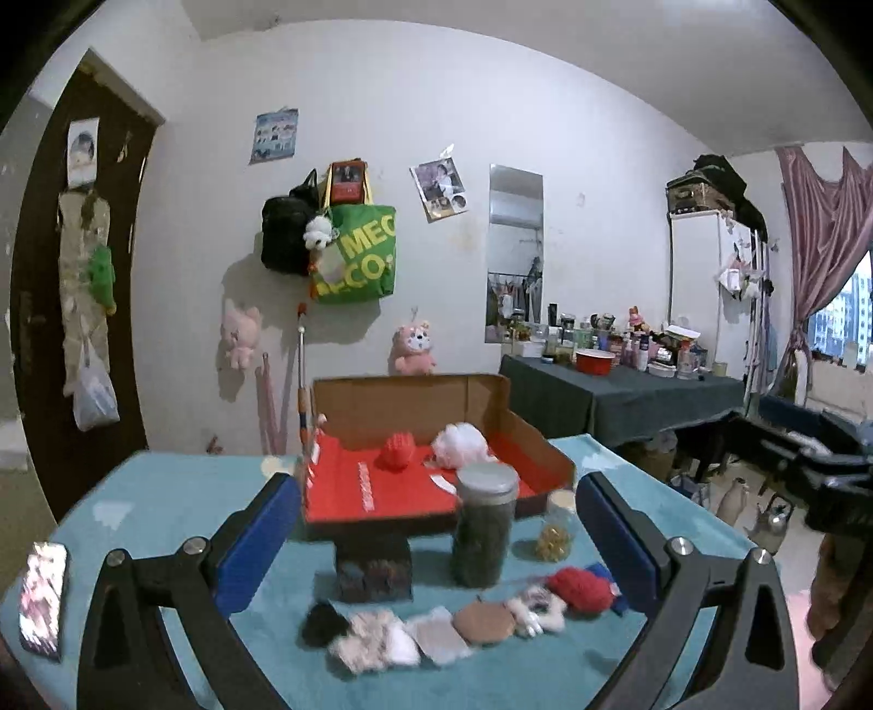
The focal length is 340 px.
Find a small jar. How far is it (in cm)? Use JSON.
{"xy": [557, 527], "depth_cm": 31.7}
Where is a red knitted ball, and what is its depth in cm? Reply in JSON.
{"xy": [399, 451], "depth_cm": 51.4}
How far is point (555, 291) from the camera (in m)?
1.558
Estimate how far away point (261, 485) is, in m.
0.449
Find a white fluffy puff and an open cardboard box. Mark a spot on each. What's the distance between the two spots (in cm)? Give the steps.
White fluffy puff: pixel (461, 445), depth ≈ 52.7 cm
Open cardboard box: pixel (437, 415), depth ≈ 62.4 cm
Difference across the image ≈ 5.5 cm
Depth difference = 62.4 - 52.7 = 9.7 cm
Straight-line distance = √(difference across the image² + depth difference²) = √(5.5² + 9.7²) = 11.2 cm
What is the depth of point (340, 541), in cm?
26.9
